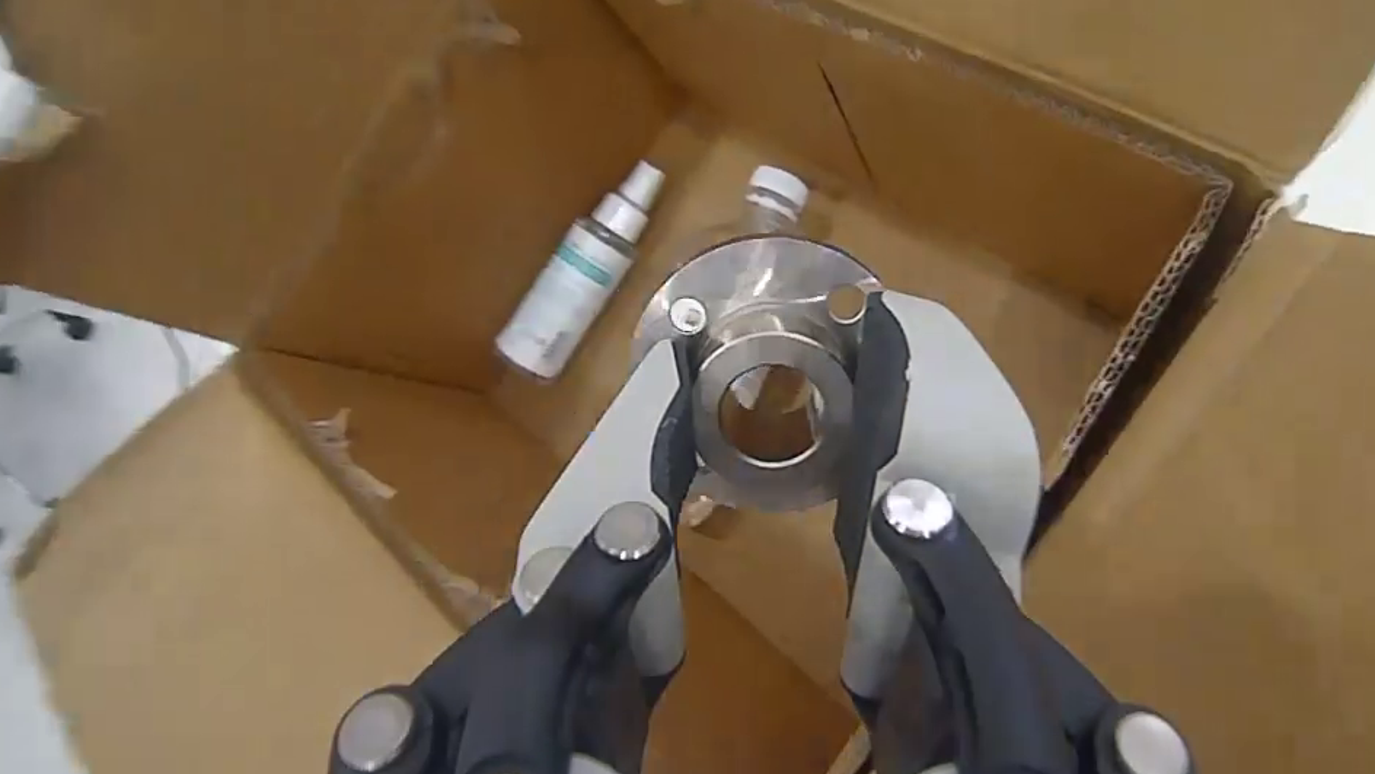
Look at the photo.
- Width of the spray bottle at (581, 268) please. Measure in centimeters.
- I'd put it at 3.9 centimeters.
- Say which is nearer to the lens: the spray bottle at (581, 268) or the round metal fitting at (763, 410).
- Pretty sure it's the round metal fitting.
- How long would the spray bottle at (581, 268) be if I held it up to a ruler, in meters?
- close to 0.138 meters
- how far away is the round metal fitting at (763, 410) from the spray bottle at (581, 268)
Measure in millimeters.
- 284 millimeters or so.
